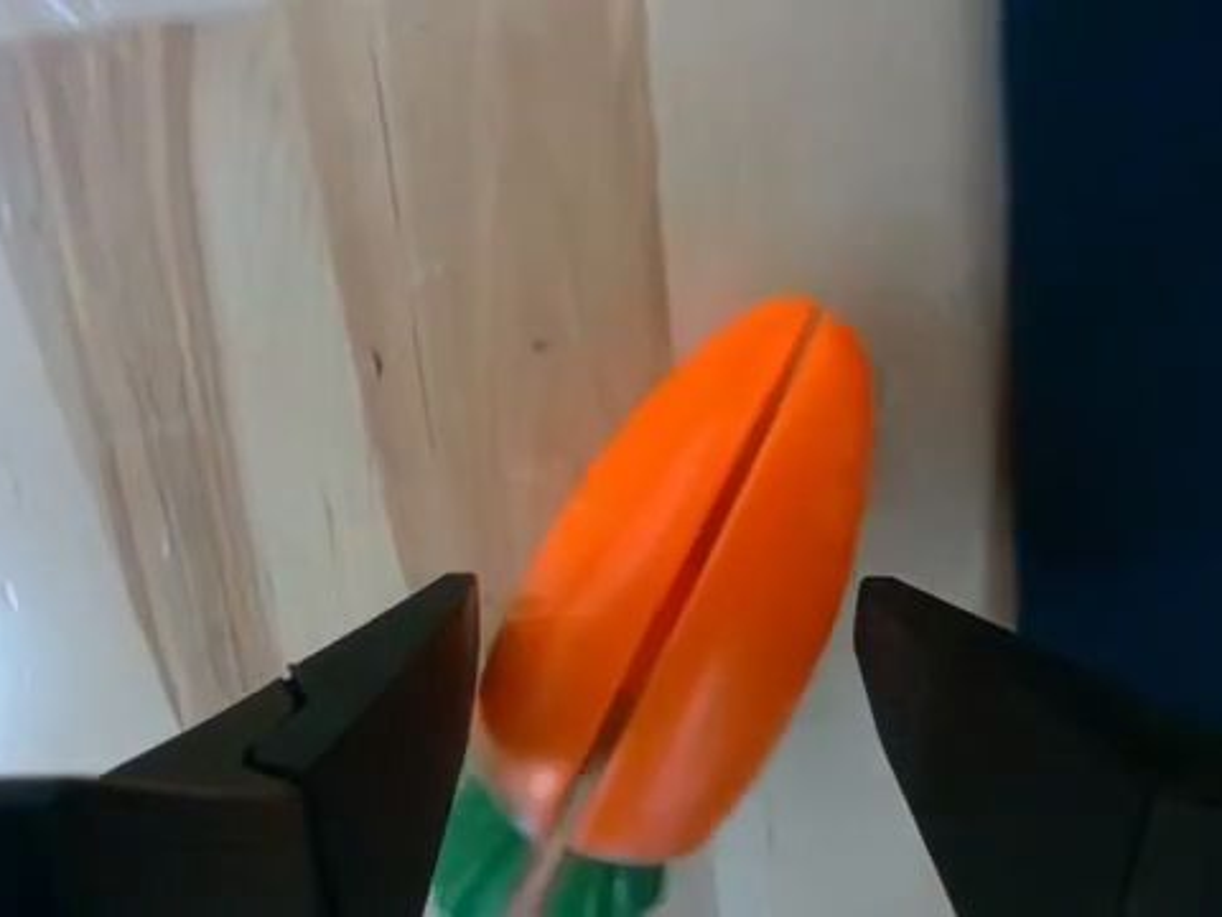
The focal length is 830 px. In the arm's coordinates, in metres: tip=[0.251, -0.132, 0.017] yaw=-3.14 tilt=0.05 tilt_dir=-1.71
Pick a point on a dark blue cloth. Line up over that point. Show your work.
Dark blue cloth: pixel (1207, 113)
Spot straight below the gripper: (671, 610)
Gap right in the image ≈ 0.073 m
Gap up in the image ≈ 0.063 m
Image right, in the arm's axes = (cos(yaw), sin(yaw)) = (cos(-3.14), sin(-3.14)) = (-1.000, -0.002)
Image up, in the arm's axes = (-sin(yaw), cos(yaw)) = (0.002, -1.000)
Move = gap right * image right + gap up * image up = 0.073 * (-1.000, -0.002) + 0.063 * (0.002, -1.000) = (-0.073, -0.063) m
Target = tip + move = (0.251, -0.132) + (-0.073, -0.063) = (0.178, -0.195) m
Length of the move = sqrt((-0.073)^2 + (-0.063)^2) = 0.096 m
Already lined up (within 0.02 m)? 0.096 >= 0.02, so no
